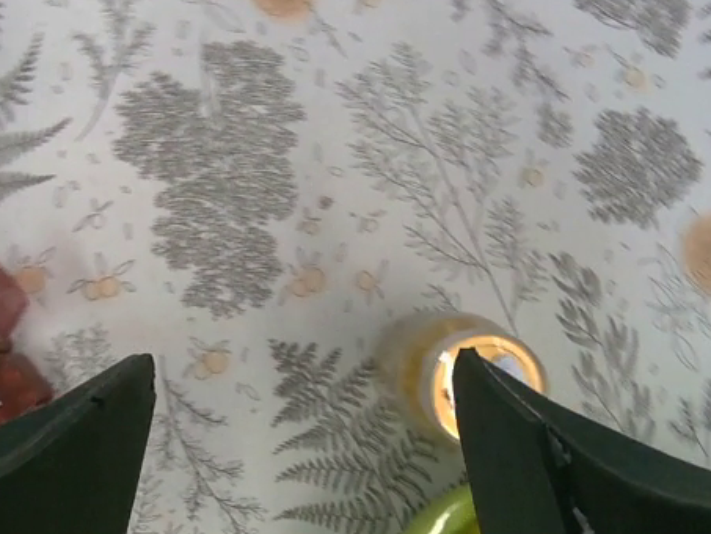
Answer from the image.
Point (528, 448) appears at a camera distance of 10.1 cm.
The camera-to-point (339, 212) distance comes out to 29.5 cm.
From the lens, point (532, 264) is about 30.4 cm away.
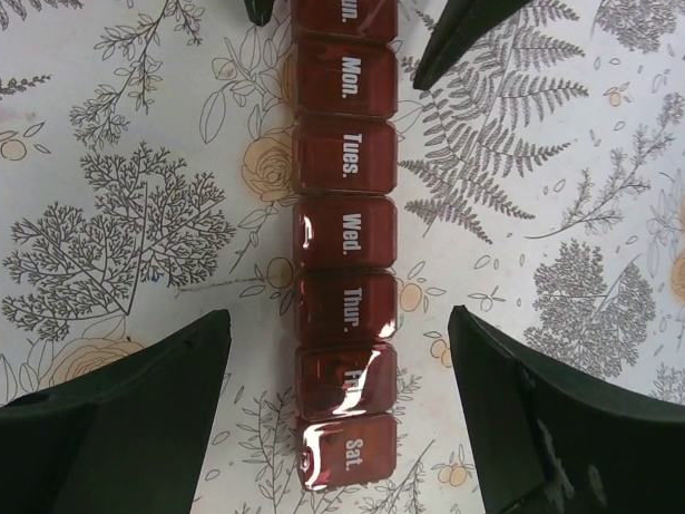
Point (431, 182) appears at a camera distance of 19.9 cm.
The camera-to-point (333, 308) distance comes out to 16.4 cm.
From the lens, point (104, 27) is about 15.5 cm away.
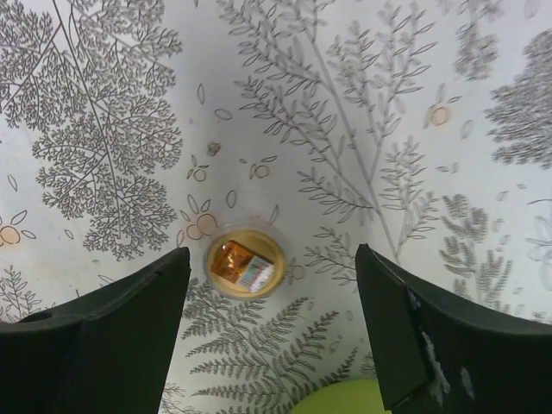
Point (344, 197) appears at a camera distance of 16.1 cm.
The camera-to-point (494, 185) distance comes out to 16.1 cm.
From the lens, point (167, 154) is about 15.1 cm away.
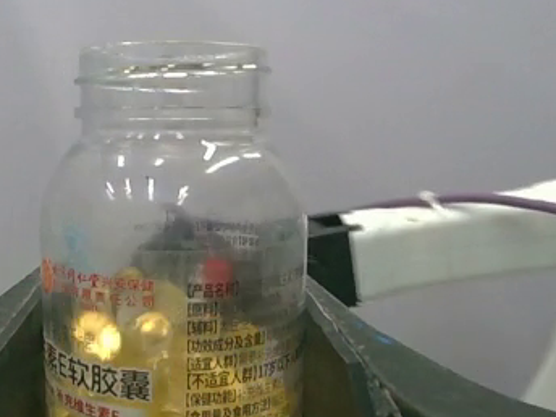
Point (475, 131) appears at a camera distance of 74.3 cm.
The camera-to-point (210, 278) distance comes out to 10.1 cm.
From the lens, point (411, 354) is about 9.8 cm away.
